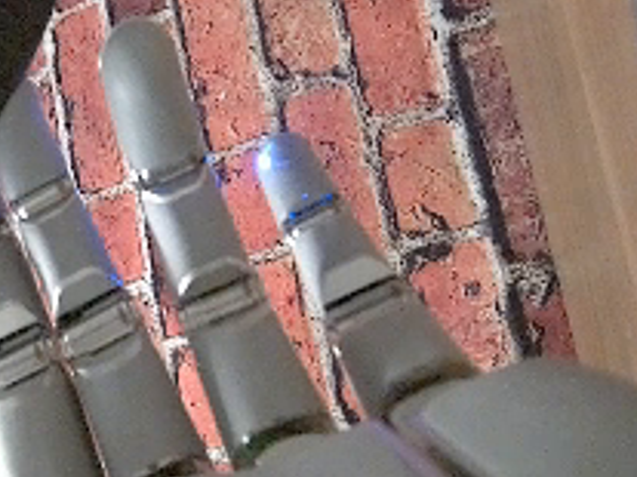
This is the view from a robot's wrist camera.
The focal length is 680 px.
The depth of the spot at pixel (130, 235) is 0.659 m.
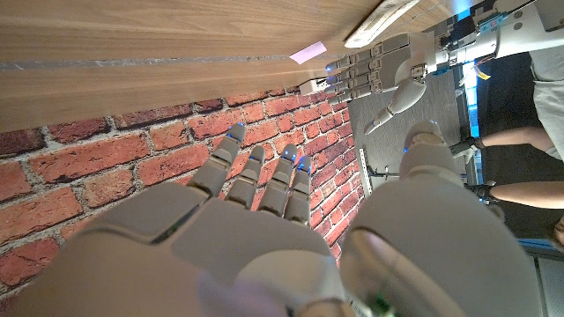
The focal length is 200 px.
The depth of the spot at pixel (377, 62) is 0.404 m.
